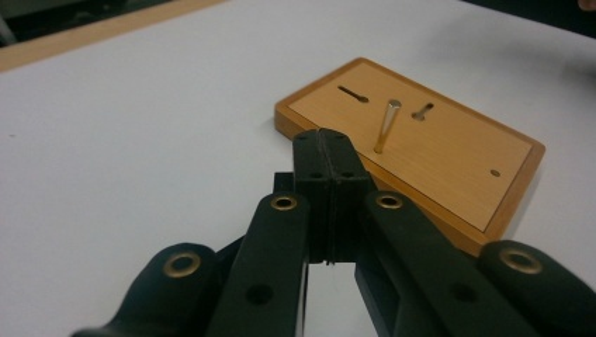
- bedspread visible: No
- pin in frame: Yes
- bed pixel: No bed in this image
